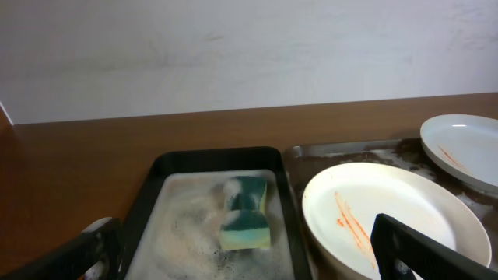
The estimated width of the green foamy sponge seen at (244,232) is five centimetres.
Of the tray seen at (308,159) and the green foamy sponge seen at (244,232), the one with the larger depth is the tray.
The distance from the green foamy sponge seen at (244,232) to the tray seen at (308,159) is twenty centimetres.
